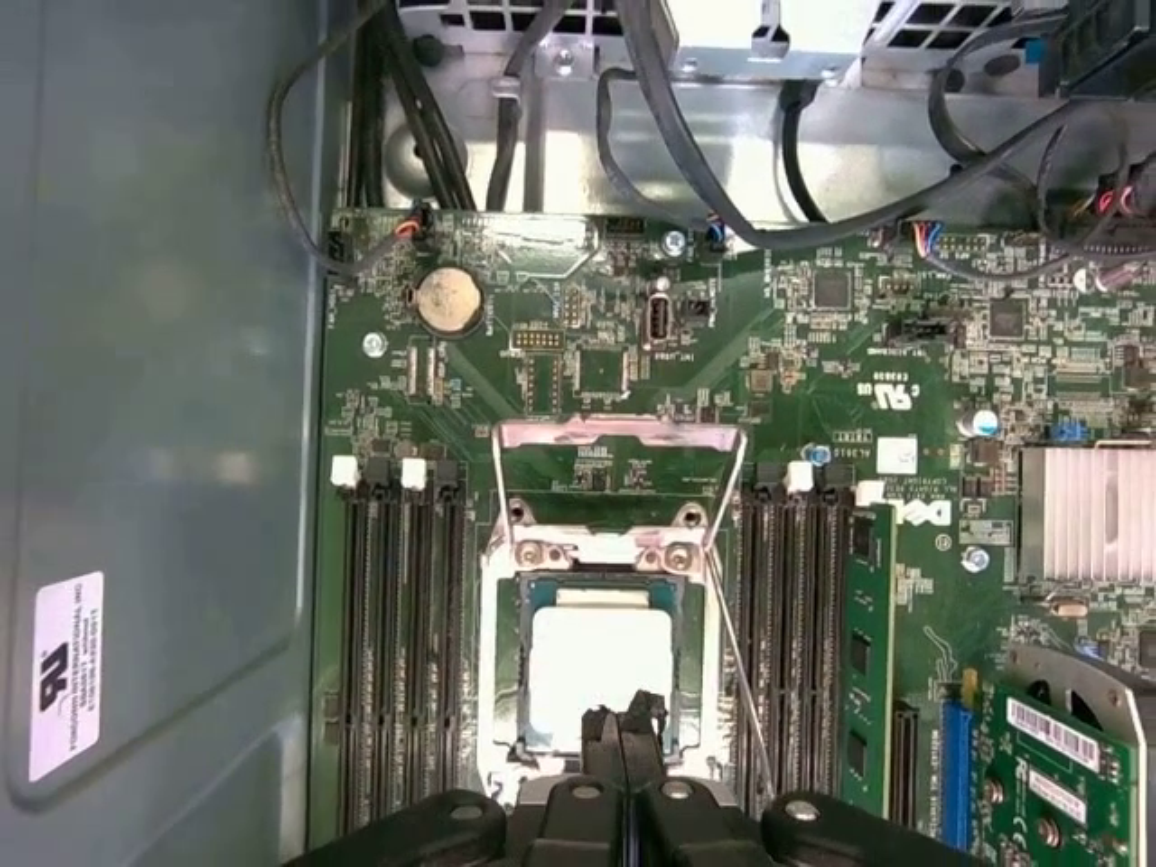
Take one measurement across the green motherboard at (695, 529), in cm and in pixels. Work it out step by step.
Real span ~ 22.7 cm
Edge pixels: (319, 529), (1018, 530)
Span in the image = sqrt((1018 - 319)**2 + (530 - 529)**2) = 699 px
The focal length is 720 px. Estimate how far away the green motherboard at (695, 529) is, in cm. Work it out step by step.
Depth = focal length * real span / span in the image = 720 * 22.7 / 699 = 23.4 cm
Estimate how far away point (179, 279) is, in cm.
14.9
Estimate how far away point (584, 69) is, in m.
0.246
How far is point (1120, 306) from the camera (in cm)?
23.5
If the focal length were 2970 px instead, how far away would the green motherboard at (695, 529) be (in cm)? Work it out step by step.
Depth = focal length * real span / span in the image = 2970 * 22.7 / 699 = 96.5 cm
